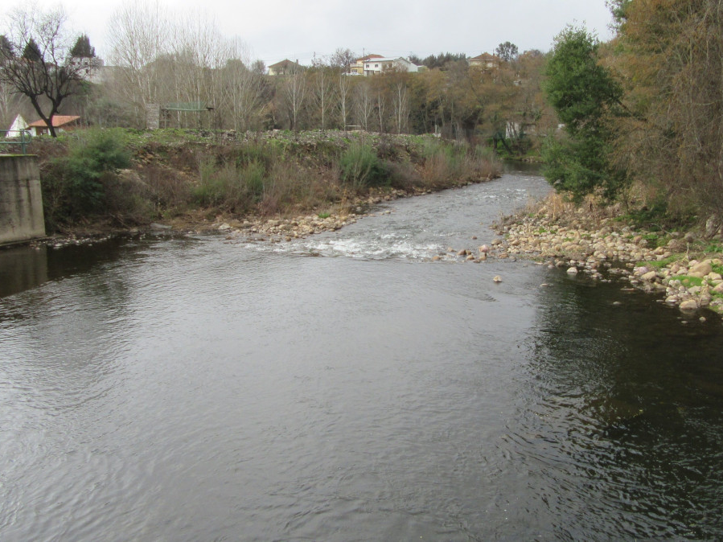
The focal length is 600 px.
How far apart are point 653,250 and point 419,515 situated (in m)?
13.9

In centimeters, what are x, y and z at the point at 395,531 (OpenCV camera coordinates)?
(36, 271, 620)

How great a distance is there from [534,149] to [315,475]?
61.0 meters

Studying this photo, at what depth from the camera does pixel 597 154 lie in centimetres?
1979

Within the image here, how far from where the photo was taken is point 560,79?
767 inches

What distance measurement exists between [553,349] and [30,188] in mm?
18504

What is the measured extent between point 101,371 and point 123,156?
15.1 meters

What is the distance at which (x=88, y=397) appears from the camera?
30.9 ft

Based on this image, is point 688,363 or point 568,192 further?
point 568,192

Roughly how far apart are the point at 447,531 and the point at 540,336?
20.0 feet

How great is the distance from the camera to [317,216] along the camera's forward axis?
83.7 ft

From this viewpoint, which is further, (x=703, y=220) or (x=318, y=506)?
(x=703, y=220)

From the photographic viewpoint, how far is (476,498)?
661cm

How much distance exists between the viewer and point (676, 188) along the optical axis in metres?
17.1

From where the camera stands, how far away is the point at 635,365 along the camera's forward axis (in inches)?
389

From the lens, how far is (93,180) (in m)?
22.6

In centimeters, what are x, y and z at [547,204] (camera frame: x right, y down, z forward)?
(784, -280, 2458)

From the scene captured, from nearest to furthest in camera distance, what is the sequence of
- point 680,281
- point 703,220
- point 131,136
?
point 680,281 → point 703,220 → point 131,136

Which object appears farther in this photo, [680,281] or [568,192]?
[568,192]

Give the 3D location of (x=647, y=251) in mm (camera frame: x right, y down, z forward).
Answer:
(8614, -595, 17318)

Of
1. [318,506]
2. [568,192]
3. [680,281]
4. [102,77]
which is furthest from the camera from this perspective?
[102,77]

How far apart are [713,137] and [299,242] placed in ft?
43.6

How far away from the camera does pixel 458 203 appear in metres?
30.4
